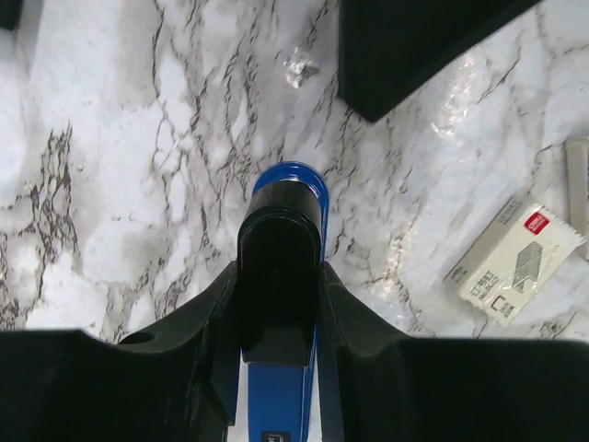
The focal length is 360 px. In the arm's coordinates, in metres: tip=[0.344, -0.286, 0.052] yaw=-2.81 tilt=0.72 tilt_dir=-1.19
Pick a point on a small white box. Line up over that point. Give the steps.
Small white box: at (526, 243)
Going straight down, the gripper lands at: (287, 252)
Offset right in the picture ~ 0.109 m
Offset up in the picture ~ 0.008 m
Picture right, in the arm's axes = (cos(yaw), sin(yaw)) = (cos(-2.81), sin(-2.81)) = (-0.946, -0.326)
Picture up, in the arm's axes = (-sin(yaw), cos(yaw)) = (0.326, -0.946)
Move = offset right * picture right + offset up * picture up = 0.109 * (-0.946, -0.326) + 0.008 * (0.326, -0.946) = (-0.101, -0.043) m
New position = tip + move = (0.344, -0.286) + (-0.101, -0.043) = (0.243, -0.329) m
Length of the move = sqrt((-0.101)**2 + (-0.043)**2) = 0.110 m
Lined up already (within 0.02 m)? 0.110 >= 0.02, so no
